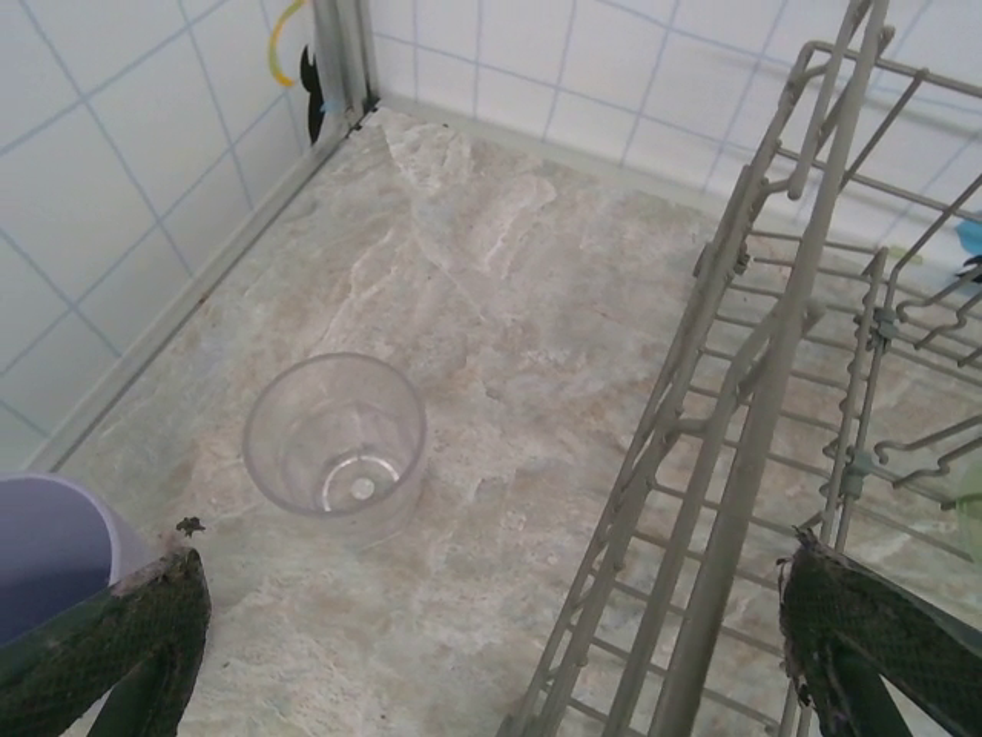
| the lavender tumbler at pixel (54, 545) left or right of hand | Left. |
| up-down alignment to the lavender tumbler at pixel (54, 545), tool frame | 4.5 inches down. |
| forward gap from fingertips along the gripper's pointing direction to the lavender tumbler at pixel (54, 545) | 4.9 inches. |
